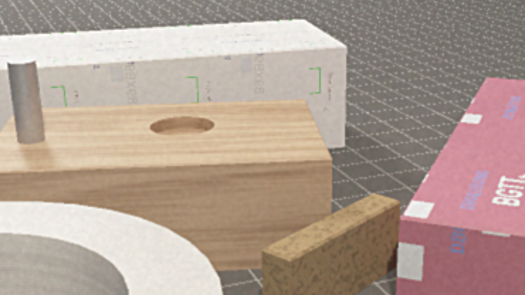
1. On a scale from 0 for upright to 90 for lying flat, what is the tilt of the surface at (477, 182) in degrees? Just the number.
90
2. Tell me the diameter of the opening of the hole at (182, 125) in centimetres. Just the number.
2.3
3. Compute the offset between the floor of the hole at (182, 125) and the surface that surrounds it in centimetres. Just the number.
0.5
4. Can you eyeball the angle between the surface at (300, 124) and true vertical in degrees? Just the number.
90
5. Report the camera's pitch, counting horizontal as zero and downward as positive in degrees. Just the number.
19
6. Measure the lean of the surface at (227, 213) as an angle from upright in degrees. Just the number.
0
